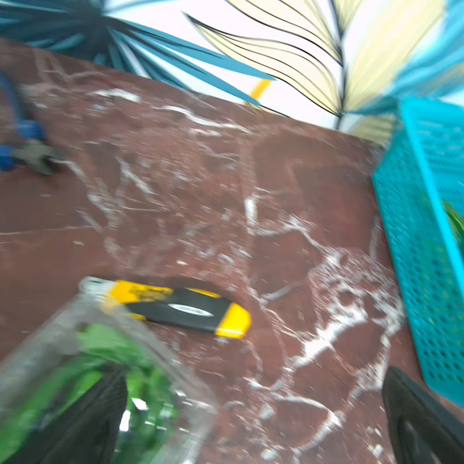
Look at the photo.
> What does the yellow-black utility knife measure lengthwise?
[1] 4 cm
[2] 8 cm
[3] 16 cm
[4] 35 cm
3
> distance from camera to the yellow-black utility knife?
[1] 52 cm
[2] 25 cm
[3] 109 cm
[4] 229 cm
2
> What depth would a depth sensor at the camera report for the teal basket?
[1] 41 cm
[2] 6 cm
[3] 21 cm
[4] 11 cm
1
